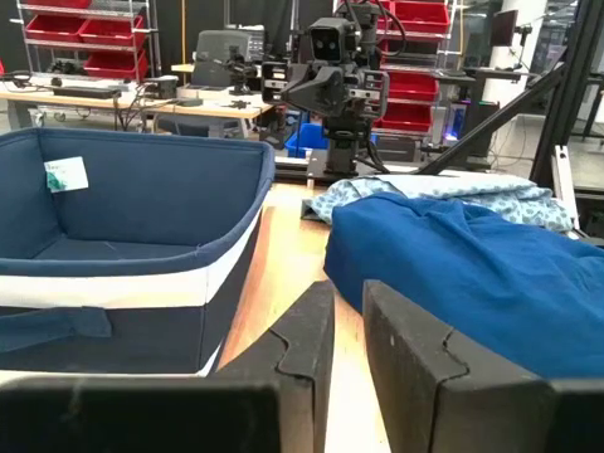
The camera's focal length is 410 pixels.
**Please report how much more distance separates the camera from the surface at (127, 42) than from the surface at (384, 196). [centimetres]**
383

**Please report how much more distance separates the camera from the surface at (244, 132) than from the surface at (165, 322). [centimetres]**
180

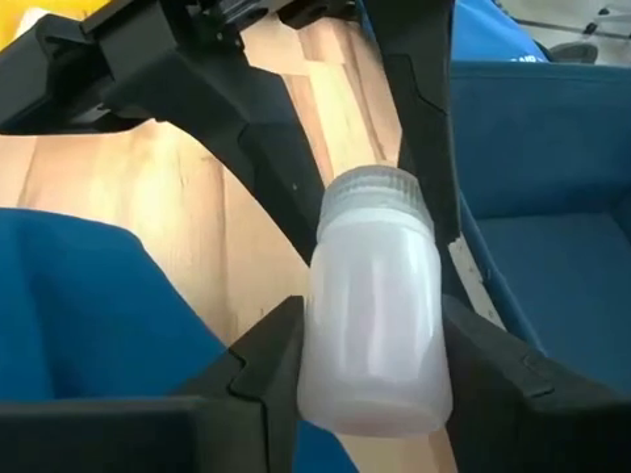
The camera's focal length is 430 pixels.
**Please report how much more distance separates the camera from the surface at (345, 36) than from the surface at (50, 388). [centimetres]**
37

**Please report how much more distance separates the camera from the surface at (617, 41) than from the surface at (176, 214). [centimetres]**
248

